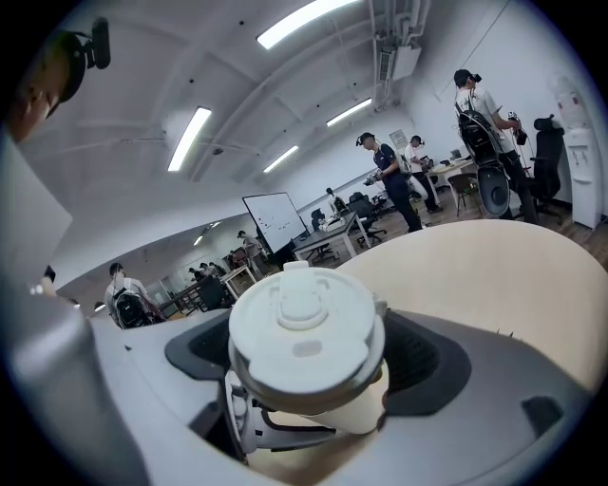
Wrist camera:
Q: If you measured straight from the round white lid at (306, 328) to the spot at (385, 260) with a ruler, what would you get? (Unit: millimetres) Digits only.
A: 621
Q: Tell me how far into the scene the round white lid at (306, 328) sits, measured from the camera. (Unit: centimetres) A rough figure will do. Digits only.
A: 6
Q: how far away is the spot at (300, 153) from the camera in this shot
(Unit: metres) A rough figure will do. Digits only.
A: 4.25
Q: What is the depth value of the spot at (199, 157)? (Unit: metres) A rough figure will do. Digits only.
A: 2.50
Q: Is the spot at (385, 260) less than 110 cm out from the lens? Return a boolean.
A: true
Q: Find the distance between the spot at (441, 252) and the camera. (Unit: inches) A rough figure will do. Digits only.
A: 16
